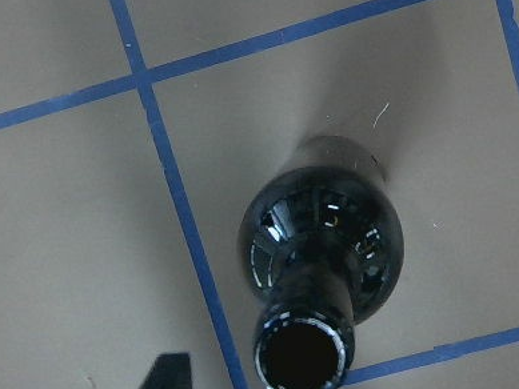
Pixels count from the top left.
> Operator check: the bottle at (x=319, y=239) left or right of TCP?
left
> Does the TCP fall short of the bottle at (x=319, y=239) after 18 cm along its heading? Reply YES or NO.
NO
